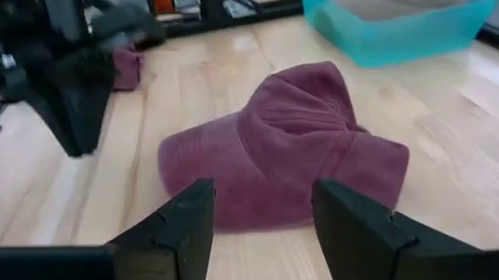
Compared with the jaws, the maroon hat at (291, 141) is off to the right.
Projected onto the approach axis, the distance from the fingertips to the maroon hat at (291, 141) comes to 5in.
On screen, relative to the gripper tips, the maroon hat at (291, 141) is higher.
